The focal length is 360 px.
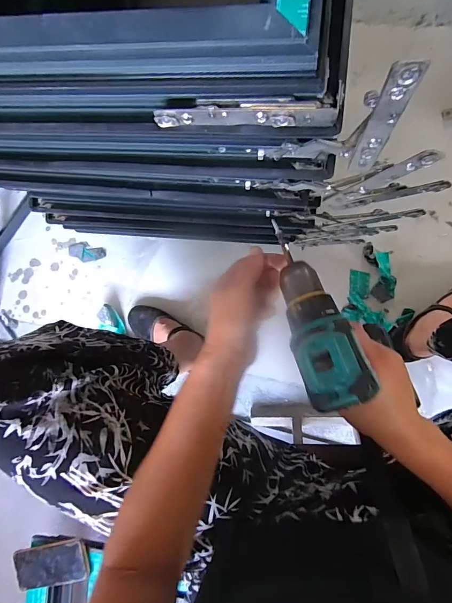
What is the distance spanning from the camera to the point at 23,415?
1.144 ft

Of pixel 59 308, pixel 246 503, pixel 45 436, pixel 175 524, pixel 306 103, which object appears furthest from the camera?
pixel 59 308

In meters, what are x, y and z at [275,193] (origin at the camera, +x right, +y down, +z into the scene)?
(0.058, -0.128, 0.425)

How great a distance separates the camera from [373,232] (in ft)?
1.927

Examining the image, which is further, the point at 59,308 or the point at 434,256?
the point at 59,308

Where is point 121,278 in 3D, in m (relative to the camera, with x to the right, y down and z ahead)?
(-0.253, -0.055, 0.858)

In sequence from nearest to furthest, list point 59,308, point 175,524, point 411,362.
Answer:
point 175,524 < point 411,362 < point 59,308

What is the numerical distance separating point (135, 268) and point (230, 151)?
54.5cm

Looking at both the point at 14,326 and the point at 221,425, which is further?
the point at 14,326

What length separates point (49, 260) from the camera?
0.906m

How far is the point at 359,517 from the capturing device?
13.83 inches

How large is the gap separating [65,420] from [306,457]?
0.313 metres

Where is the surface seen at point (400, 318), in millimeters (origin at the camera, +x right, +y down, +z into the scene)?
(370, 37, 759)

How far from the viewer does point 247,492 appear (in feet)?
1.348

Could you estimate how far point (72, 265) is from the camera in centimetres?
89.2

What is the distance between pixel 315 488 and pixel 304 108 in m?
0.392

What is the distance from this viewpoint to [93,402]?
387 mm

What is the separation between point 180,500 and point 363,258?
63.4 cm

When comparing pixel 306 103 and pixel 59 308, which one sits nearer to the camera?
pixel 306 103

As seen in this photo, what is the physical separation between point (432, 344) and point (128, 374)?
51.6cm

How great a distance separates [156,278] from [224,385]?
545 millimetres

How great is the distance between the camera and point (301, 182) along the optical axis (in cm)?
38.7

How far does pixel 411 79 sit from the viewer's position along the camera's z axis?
0.685ft
